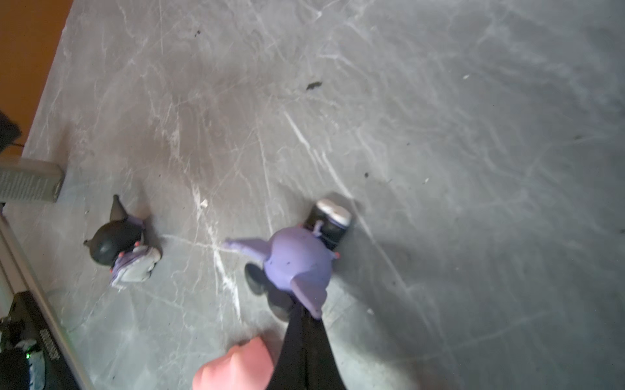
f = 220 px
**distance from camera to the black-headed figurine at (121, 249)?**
17.3 cm.

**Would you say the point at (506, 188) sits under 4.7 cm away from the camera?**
No.

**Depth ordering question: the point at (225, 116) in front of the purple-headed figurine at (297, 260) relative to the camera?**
No.

